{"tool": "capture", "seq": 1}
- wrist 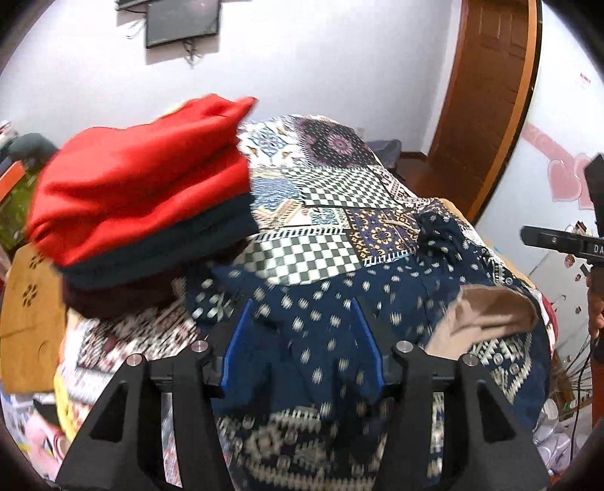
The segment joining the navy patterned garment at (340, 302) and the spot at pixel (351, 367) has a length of 7.9 cm.
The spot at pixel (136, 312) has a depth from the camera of 23.7 cm.
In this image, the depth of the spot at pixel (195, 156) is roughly 15.9 cm.
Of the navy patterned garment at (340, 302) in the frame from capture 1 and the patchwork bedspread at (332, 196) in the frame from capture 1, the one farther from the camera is the patchwork bedspread.
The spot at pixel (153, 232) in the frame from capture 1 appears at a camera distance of 15.2 cm.
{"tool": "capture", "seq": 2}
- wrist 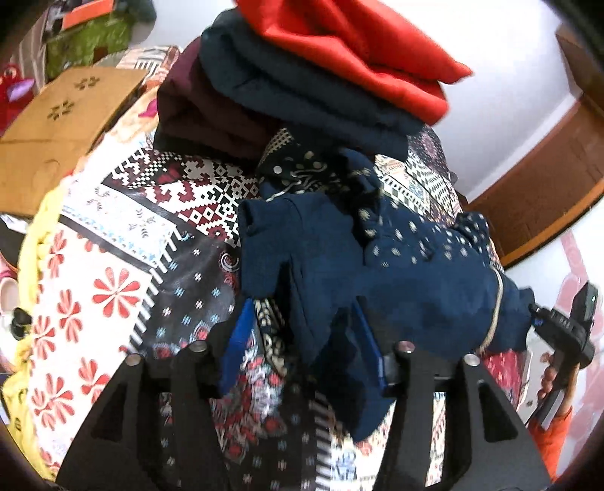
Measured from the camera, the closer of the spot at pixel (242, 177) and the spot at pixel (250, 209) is the spot at pixel (250, 209).
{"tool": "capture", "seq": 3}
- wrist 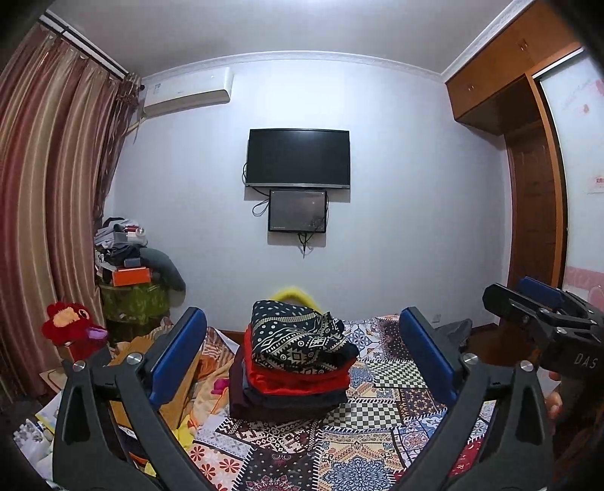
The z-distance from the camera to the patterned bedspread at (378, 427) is 38.5 cm.
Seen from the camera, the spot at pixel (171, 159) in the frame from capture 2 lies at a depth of 20.4 cm.
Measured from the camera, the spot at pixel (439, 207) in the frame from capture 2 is 45.1 cm away.
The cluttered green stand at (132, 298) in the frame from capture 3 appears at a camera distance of 114.5 cm.
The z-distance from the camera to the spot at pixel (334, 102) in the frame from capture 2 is 16.6 cm.
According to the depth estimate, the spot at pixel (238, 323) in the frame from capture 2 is 9.4 cm from the camera.
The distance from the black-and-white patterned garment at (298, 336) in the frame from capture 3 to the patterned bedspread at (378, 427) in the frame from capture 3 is 30.2 cm.
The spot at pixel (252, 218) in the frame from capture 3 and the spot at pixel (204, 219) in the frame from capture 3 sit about 35.3 cm from each other.
